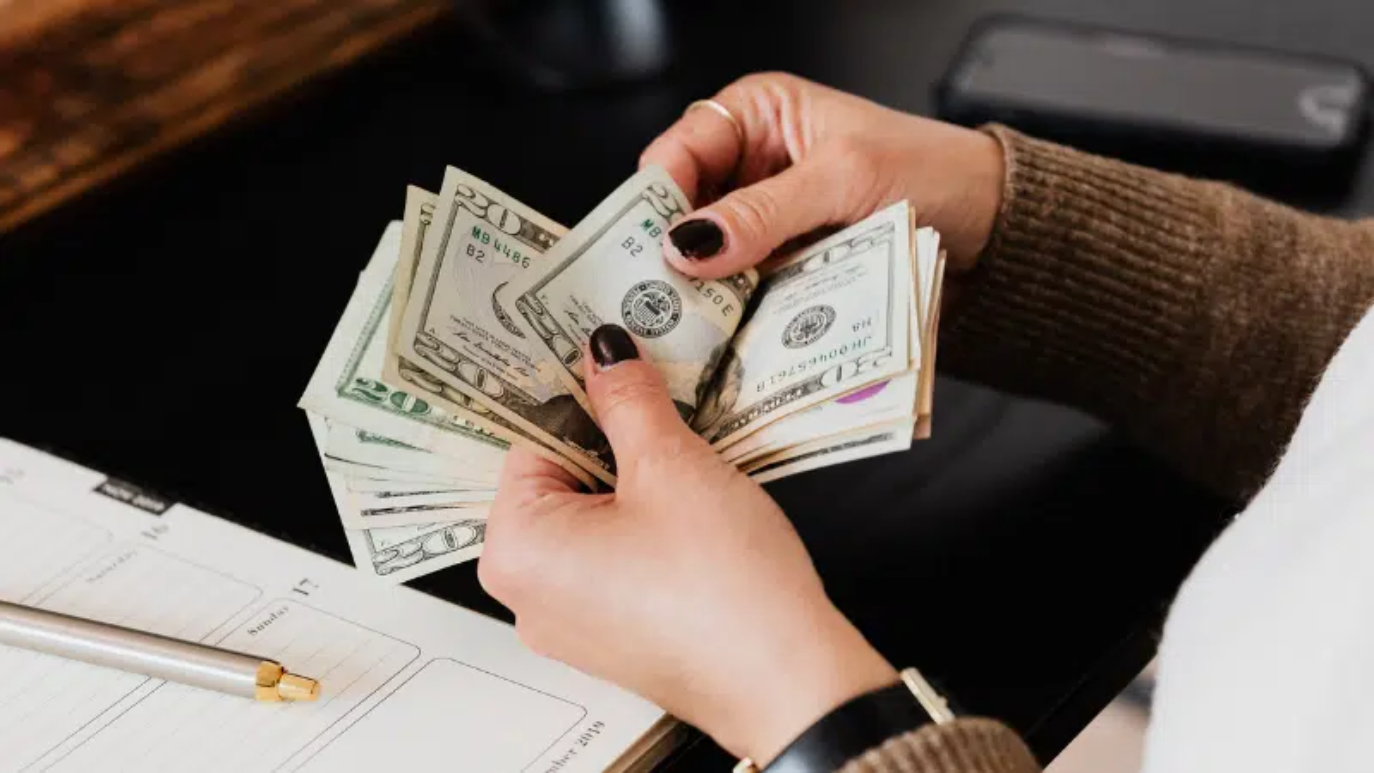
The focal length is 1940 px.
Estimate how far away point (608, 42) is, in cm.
97.4
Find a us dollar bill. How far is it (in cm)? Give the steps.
Location: (485, 328)
Edges: (443, 177), (584, 473)
Span in the image = √((584 - 443)² + (473 - 177)²) = 328 px
True span ≈ 11.0 cm
Depth = focal length × true span / span in the image = 1940 × 11.0 / 328 = 65.1 cm
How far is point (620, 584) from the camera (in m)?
0.58
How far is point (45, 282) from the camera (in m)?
0.86
